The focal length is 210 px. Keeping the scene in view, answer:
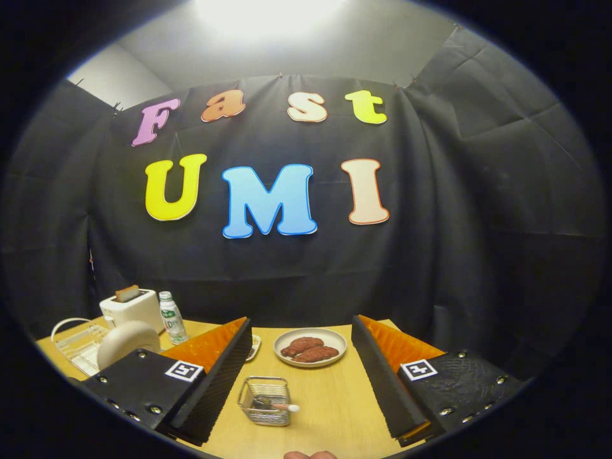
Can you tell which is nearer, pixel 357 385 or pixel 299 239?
pixel 357 385

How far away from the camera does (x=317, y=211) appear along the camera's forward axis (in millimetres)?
759

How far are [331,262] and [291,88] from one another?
955 mm

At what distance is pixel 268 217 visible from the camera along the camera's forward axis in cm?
74.3

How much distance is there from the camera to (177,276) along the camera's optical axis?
69.4cm

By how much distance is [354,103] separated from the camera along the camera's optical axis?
0.817 m

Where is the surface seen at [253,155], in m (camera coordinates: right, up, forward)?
(-0.205, 0.333, 0.757)

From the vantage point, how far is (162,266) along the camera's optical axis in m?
0.690

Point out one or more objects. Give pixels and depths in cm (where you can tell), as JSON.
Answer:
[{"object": "white toaster", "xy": [131, 308]}, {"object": "wooden table", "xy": [338, 408]}, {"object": "white-handled spoon", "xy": [282, 406]}, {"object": "wire dish rack", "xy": [77, 344]}, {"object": "small bottle", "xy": [171, 317], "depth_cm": 43.4}, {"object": "cream plate", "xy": [127, 342]}]

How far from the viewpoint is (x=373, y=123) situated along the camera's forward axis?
32.02 inches

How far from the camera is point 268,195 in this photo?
2.457 ft

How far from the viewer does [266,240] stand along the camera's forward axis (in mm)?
737

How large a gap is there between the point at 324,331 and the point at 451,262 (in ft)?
1.842

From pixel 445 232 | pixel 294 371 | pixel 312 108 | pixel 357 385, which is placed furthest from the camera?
pixel 312 108

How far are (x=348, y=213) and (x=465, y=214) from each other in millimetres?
470

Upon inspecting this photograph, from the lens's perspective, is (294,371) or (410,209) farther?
(410,209)

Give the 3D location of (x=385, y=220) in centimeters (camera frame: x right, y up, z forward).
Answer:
(30.7, 4.0, 77.1)

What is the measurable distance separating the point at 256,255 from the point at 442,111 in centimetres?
109.1
